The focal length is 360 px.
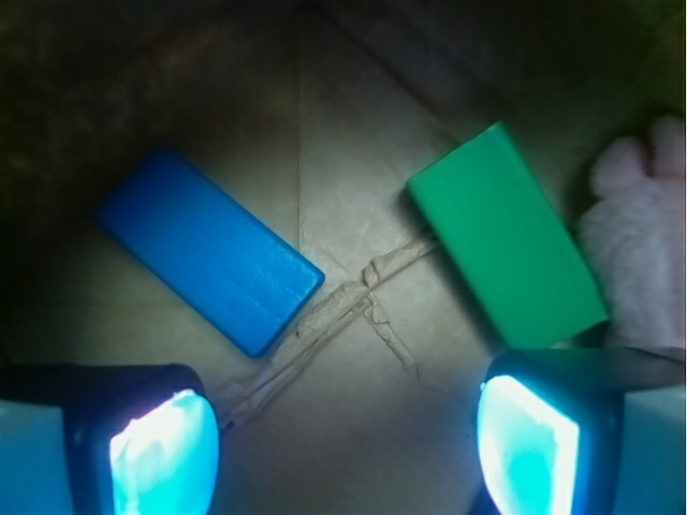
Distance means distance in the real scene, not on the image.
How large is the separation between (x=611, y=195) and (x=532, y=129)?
0.108 feet

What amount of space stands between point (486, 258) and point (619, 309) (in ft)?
0.119

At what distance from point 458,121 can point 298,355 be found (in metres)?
0.092

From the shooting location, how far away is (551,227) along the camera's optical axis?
91mm

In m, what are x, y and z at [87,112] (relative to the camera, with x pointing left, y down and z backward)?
(0.073, -0.046, -0.103)

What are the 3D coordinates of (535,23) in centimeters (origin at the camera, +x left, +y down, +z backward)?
(-5.8, -6.7, -9.2)

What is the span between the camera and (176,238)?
97mm

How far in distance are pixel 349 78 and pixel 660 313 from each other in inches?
4.42

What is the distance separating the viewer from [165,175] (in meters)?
0.100

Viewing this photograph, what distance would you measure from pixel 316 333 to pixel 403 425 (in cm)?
4.0

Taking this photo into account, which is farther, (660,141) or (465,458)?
(465,458)

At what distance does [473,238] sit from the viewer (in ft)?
0.317

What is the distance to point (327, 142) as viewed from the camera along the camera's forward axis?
116 millimetres

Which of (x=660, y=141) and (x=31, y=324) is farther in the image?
(x=31, y=324)

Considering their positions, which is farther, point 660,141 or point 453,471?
point 453,471

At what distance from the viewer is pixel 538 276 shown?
0.094m

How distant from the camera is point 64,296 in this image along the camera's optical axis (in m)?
0.109

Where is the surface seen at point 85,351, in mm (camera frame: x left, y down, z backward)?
(76, 28, -107)

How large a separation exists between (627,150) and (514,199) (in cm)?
3.7

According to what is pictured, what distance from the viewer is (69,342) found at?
0.353 ft

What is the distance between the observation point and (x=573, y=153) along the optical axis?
10.6 cm
